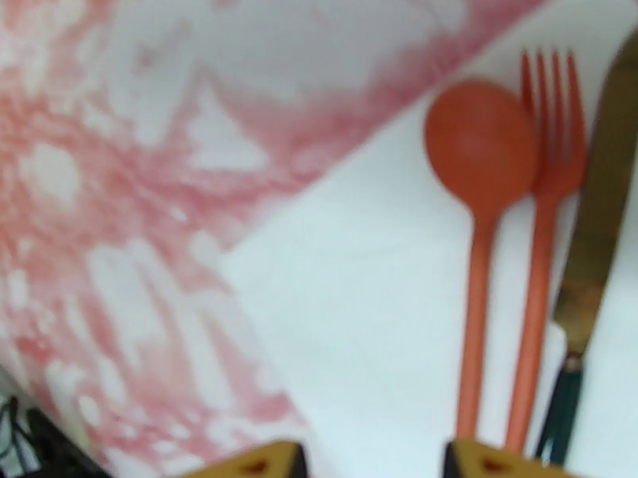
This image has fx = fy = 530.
Prompt: I need to know whether the red-orange spoon at (480, 144) is less than 5 cm from the hand's fingertips. (yes/no)
Response: No

Prompt: Distance and direction, both horizontal and vertical, from the gripper's aim to the orange fork at (552, 144)? [centimeters] Round it.
Response: Right by 5 cm / up by 3 cm

Prompt: Using the camera on my hand, how far up or down is the dark-handled knife at (606, 183) from where I point? [centimeters] Round it.
Response: Up by 2 cm

Prompt: Please report the distance between the fingertips and the white paper napkin at (375, 301). [centimeters] Round it.
Response: Roughly 11 cm

Prompt: Tell me how much farther the gripper must advance to line up with the orange fork at (552, 144). [centimeters] Round it.
Response: Roughly 10 cm

Prompt: What's the distance to the dark-handled knife at (606, 183) from the camera position? [centimeters] Round it.
Response: Roughly 16 cm

